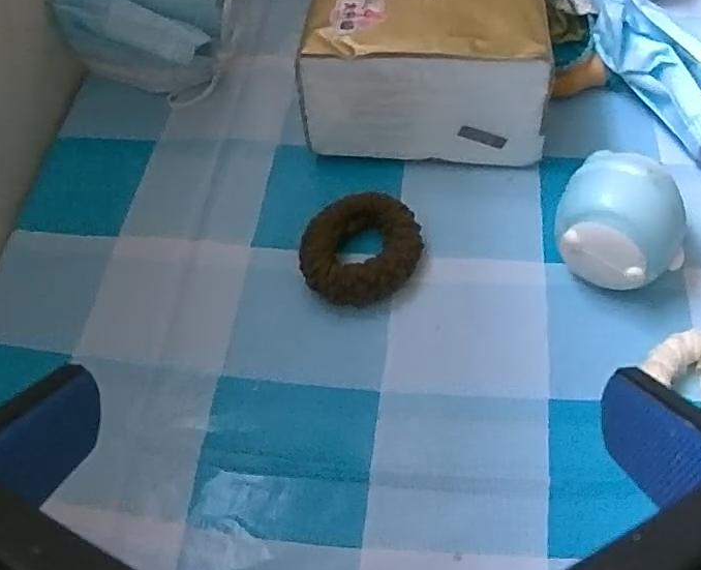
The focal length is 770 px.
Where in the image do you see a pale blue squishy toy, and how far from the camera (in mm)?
[620,221], 244 mm

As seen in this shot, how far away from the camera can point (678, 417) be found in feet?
0.365

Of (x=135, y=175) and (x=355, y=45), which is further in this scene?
(x=135, y=175)

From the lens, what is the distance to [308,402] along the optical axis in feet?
0.845

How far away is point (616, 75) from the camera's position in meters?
0.330

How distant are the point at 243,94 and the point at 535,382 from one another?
191 millimetres

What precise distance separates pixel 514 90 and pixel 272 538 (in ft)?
0.590

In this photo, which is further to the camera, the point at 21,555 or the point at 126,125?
the point at 126,125

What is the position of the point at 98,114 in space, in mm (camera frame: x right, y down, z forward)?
(-122, -80, 350)

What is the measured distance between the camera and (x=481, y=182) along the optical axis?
31.0 cm

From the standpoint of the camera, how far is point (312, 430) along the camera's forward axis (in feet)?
0.825

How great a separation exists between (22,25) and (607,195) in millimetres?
251

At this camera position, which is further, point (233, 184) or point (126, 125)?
point (126, 125)

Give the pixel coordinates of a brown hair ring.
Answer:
[362, 247]

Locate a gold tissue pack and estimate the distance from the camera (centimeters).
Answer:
(434, 25), 27.5 centimeters

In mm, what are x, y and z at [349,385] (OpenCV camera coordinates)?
(0, 34, 261)

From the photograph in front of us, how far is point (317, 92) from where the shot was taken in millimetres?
289

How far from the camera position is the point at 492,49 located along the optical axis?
26.7 centimetres

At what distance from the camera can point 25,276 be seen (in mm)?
295

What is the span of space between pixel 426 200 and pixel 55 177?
0.166 m
